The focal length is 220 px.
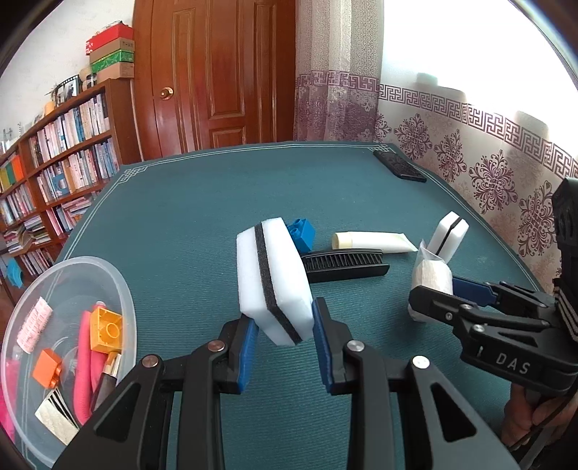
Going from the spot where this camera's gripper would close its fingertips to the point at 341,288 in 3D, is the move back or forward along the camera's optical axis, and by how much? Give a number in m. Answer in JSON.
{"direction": "forward", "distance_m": 0.064}

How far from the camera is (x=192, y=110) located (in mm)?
889

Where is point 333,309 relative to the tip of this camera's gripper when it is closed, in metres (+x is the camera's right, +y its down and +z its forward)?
(0.042, 0.018, 0.048)

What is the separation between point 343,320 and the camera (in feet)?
0.560

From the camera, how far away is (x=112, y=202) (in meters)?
0.317

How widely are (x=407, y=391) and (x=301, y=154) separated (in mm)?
466

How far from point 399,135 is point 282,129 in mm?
710

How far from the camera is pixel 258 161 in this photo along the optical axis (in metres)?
0.416

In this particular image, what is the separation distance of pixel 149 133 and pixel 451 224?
50.41 inches

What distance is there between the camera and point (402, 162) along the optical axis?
0.443 m

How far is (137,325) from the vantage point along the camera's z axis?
0.509 feet

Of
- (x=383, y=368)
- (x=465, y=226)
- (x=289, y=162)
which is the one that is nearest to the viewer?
(x=383, y=368)

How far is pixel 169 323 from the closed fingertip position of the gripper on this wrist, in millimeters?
106

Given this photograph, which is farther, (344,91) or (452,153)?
(344,91)

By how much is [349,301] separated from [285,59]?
117.3 cm

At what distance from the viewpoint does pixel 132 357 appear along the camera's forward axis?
0.105m

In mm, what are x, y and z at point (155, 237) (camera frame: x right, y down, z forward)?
(-162, -12, 244)

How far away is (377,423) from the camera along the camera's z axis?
0.041 meters

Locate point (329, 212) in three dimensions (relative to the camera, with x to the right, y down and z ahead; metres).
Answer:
(0.059, -0.046, 0.285)

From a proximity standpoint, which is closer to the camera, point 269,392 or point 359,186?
point 269,392

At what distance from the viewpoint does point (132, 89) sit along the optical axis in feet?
2.323

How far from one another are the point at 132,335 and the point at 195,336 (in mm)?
53

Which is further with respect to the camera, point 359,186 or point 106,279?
point 359,186

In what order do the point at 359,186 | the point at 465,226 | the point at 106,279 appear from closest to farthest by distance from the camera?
the point at 106,279
the point at 465,226
the point at 359,186

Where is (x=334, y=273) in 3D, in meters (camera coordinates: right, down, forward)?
(0.045, 0.024, 0.194)

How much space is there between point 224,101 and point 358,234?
1056mm

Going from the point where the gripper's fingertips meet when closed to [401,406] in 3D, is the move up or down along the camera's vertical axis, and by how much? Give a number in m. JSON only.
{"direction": "down", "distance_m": 0.023}
